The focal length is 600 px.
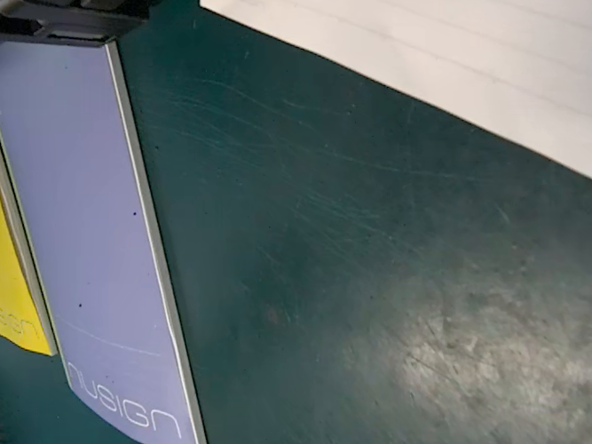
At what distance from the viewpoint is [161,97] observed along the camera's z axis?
0.237 metres

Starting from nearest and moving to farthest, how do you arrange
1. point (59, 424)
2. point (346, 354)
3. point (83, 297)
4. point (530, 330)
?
1. point (530, 330)
2. point (346, 354)
3. point (83, 297)
4. point (59, 424)

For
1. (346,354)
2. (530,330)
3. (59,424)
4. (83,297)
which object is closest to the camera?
(530,330)

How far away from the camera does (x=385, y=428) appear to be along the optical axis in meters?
0.203

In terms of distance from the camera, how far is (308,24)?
0.176 m

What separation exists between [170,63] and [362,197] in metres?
0.095

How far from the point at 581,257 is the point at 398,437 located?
8.7cm

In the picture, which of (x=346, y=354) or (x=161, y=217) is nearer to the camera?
(x=346, y=354)

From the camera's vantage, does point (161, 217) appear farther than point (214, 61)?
Yes

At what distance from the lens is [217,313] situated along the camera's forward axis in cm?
25.3

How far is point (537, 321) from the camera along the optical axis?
0.156m

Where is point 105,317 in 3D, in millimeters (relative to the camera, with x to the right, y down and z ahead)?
(-103, 47, 312)

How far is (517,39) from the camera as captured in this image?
5.48 inches

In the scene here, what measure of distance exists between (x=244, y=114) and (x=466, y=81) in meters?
0.083

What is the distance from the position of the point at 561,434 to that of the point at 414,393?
4.4cm

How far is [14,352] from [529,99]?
0.441m

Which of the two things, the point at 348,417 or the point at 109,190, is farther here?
the point at 109,190

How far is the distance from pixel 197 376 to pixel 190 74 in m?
0.133

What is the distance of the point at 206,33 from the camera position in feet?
0.684

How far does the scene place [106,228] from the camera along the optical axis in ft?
0.939

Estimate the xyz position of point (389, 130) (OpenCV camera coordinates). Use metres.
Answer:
(0.025, -0.024, 0.170)

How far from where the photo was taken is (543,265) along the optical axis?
0.497ft

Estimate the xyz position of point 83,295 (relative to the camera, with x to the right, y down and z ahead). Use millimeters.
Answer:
(-119, 38, 322)
